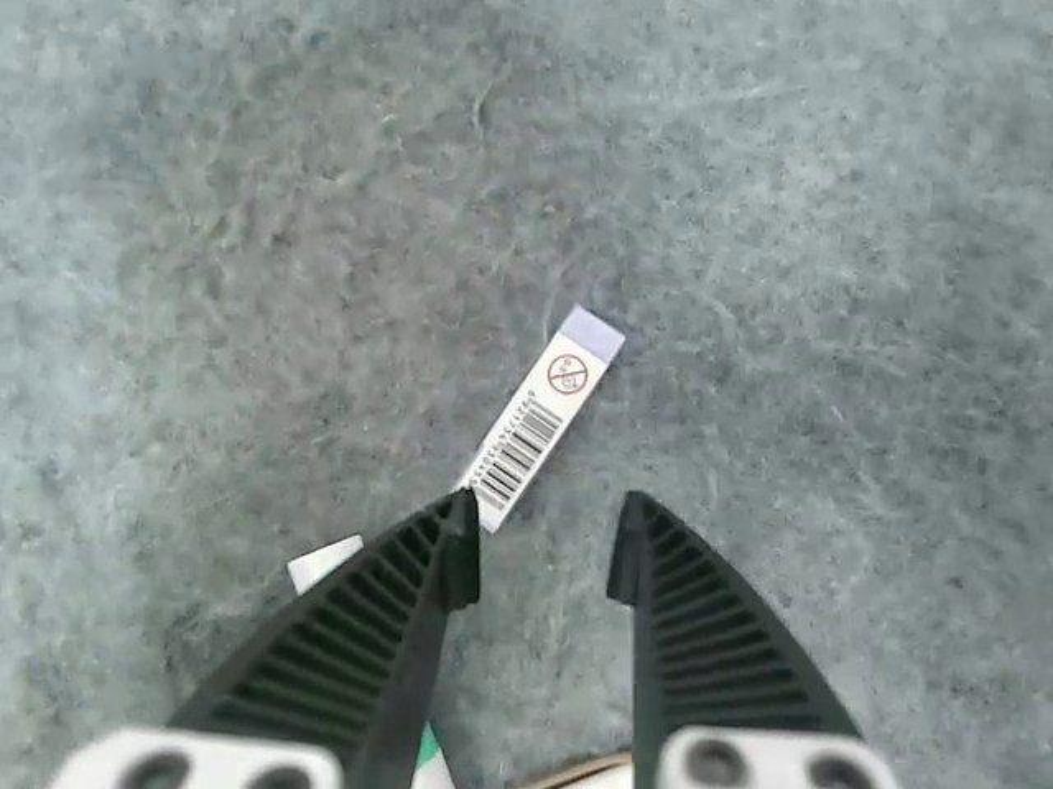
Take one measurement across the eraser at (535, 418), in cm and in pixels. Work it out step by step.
Physical span ~ 1.8 cm
Endpoints: (508, 400), (561, 436)
Span in pixels = sqrt((561 - 508)**2 + (436 - 400)**2) = 64 px
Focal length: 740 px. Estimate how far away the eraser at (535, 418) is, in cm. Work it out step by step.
Distance from the camera = focal length * physical span / span in pixels = 740 * 1.8 / 64 = 20.8 cm
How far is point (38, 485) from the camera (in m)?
0.222
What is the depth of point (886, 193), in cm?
19.7
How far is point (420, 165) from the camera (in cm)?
21.5
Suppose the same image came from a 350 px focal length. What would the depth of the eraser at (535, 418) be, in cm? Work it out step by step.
Distance from the camera = focal length * physical span / span in pixels = 350 * 1.8 / 64 = 9.8 cm
